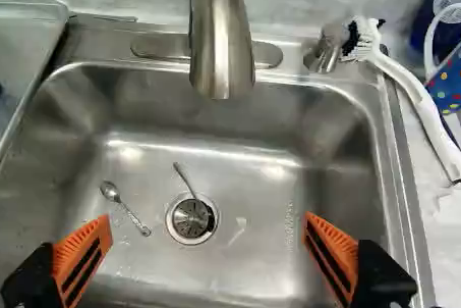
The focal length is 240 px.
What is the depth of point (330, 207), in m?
0.452
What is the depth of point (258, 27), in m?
0.444
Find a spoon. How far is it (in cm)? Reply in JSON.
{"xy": [108, 189], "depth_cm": 54.1}
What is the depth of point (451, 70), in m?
0.317
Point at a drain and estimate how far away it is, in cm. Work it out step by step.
Location: (191, 219)
Opposite edges: (180, 242), (203, 197)
Size in pixels = sqrt((203 - 180)^2 + (242 - 197)^2) = 51 px
Real size: about 10.9 cm
Depth = focal length * real size / size in pixels = 240 * 10.9 / 51 = 51.3 cm
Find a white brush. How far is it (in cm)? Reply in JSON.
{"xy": [365, 51], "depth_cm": 38.3}
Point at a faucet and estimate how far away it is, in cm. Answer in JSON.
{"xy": [221, 72], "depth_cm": 17.8}
